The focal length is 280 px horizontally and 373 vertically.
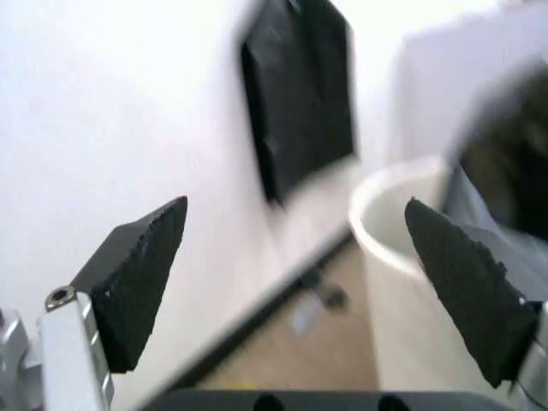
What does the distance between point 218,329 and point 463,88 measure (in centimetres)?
83.1

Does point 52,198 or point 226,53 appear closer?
point 52,198

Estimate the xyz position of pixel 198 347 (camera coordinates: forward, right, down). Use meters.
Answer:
(0.543, -0.148, 0.206)

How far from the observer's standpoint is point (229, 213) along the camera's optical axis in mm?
558

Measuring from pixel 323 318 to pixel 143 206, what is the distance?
414mm

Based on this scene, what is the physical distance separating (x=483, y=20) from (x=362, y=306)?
2.114ft

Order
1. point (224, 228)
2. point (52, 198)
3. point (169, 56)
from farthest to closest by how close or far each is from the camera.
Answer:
1. point (224, 228)
2. point (169, 56)
3. point (52, 198)

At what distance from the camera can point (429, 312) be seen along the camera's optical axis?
0.249 m

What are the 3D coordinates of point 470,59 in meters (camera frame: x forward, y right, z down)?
(0.761, 0.549, -0.310)

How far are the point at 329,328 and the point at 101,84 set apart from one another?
0.536 m

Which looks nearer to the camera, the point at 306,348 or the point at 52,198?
the point at 52,198

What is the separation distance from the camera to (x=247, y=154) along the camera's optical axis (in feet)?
1.875

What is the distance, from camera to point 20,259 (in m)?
0.356

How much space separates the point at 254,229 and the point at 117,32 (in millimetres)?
360

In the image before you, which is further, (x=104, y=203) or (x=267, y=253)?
(x=267, y=253)

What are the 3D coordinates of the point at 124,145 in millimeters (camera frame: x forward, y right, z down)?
(422, -229, -72)

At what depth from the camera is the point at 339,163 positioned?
2.389 feet

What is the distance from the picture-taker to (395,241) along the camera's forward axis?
17.18 inches

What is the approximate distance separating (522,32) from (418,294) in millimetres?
739

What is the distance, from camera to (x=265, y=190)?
0.586 m

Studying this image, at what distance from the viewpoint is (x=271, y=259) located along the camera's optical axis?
0.646 meters

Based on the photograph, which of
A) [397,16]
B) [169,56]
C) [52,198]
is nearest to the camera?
[52,198]

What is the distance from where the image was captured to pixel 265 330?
62.0 cm
